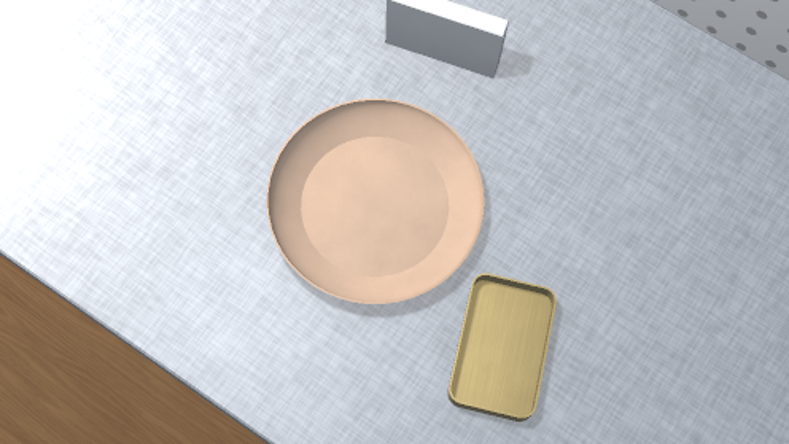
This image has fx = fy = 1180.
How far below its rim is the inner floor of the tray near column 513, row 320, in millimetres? 17
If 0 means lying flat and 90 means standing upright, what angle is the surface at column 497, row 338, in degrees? 0
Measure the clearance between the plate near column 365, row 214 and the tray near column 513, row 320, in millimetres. 16
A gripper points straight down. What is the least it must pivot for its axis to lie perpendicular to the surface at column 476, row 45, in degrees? 90
